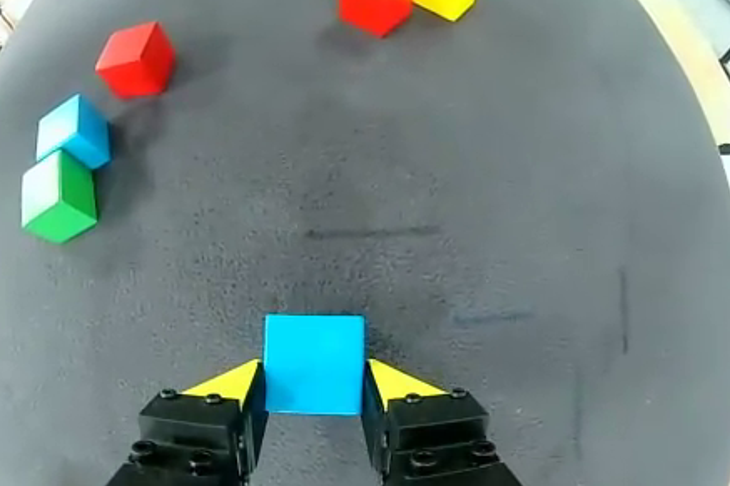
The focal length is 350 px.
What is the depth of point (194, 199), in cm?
14.7
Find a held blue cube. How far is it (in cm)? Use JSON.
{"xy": [313, 358], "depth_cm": 9.6}
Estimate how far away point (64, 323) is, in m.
0.133
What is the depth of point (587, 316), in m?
0.122
